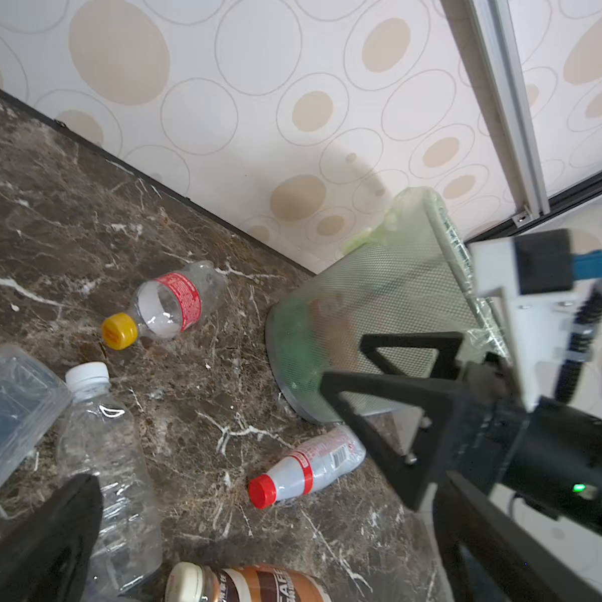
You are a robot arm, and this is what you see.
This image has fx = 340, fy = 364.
[request] how far sideways is the yellow-capped bottle near (180, 297) from the tool tip
A rough figure will do.
[reply] Maybe 8cm left.
[request] How far forward is the yellow-capped bottle near (180, 297), measured from the fingertips along where the gripper points? A rough figure will do.
[reply] About 25cm, forward only.
